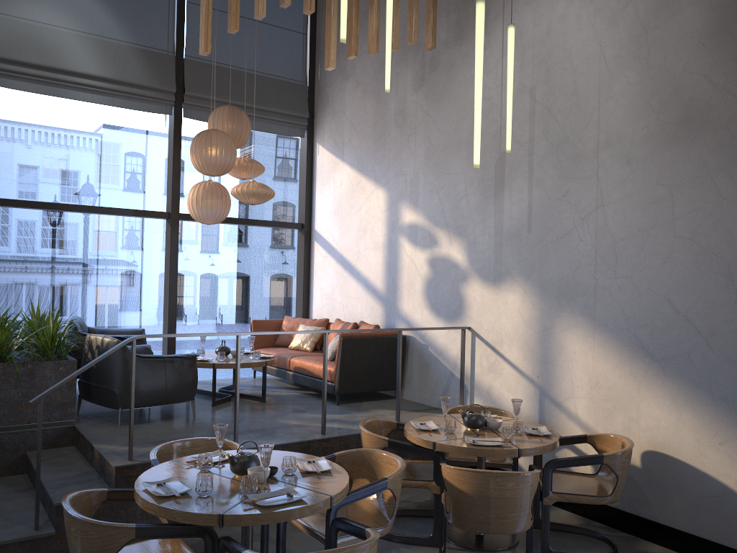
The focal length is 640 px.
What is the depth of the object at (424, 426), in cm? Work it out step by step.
Opposite edges: (410, 421), (438, 426)
Actual size ≈ 20.9 cm
Size in pixels = sqrt((438 - 410)^2 + (426 - 421)^2) = 28 px
Depth = focal length * actual size / size in pixels = 640 * 20.9 / 28 = 477.7 cm
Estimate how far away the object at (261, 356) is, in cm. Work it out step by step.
Opposite edges: (249, 357), (274, 355)
Actual size ≈ 26.7 cm
Size in pixels = sqrt((274 - 249)^2 + (357 - 355)^2) = 25 px
Depth = focal length * actual size / size in pixels = 640 * 26.7 / 25 = 683.5 cm
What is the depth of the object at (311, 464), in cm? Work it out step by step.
Opposite edges: (297, 466), (329, 464)
Actual size ≈ 17.8 cm
Size in pixels = sqrt((329 - 297)^2 + (466 - 464)^2) = 32 px
Depth = focal length * actual size / size in pixels = 640 * 17.8 / 32 = 356.0 cm
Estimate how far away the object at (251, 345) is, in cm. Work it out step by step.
Opposite edges: (251, 335), (251, 358)
Actual size ≈ 23.7 cm
Size in pixels = 358 - 335 = 23 px
Depth = focal length * actual size / size in pixels = 640 * 23.7 / 23 = 659.5 cm
